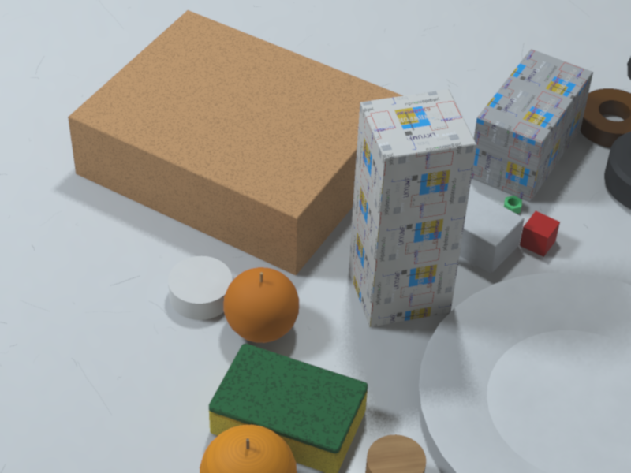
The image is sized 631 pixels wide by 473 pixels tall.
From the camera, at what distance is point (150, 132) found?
3.980ft

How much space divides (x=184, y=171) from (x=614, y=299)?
393mm

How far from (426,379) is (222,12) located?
54.6 centimetres

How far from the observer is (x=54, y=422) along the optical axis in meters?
1.08

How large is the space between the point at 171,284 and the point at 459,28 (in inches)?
19.17

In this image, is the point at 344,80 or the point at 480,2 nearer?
the point at 344,80

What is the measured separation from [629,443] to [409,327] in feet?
0.68

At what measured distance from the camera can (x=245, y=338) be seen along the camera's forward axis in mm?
1123

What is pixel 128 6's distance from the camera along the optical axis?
1463 mm

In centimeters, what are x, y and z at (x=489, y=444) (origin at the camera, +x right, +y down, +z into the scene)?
(13.8, 16.5, 106.5)

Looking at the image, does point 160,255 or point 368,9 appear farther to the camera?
point 368,9

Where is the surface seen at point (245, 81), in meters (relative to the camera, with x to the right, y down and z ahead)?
(-0.066, -0.146, 1.266)

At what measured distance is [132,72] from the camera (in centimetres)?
127.1

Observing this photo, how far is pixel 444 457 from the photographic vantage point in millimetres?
1047

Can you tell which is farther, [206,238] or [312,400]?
[206,238]

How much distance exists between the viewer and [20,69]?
4.539ft

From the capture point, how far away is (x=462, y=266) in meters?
1.21
